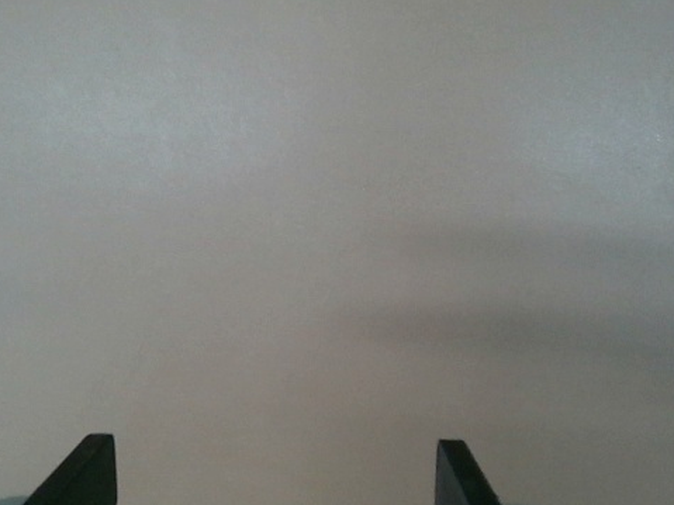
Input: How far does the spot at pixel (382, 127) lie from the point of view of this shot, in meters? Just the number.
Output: 0.553
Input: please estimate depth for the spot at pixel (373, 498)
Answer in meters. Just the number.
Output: 0.614
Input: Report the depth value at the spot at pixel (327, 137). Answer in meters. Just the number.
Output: 0.554
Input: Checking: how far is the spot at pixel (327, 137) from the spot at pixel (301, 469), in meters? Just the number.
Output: 0.366
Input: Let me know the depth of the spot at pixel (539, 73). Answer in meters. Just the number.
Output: 0.548
